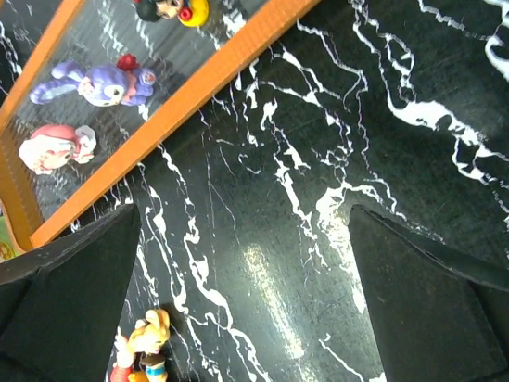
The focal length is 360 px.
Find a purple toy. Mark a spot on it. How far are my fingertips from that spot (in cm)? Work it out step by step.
Where the fingertips would meet: at (243, 210), depth ~ 14.9 cm
Purple toy: at (125, 84), depth ~ 27.7 cm
Forward = object depth - fingertip depth = 27.7 - 14.9 = 12.8 cm
Right of the fingertips ~ -9.1 cm
Down from the fingertips ~ -8.0 cm
Straight-line distance = sqrt(forward**2 + right**2 + down**2) = sqrt(12.8**2 + (-9.1)**2 + (-8.0)**2) = 17.6 cm
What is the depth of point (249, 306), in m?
0.294
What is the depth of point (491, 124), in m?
0.190
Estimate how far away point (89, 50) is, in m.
0.379
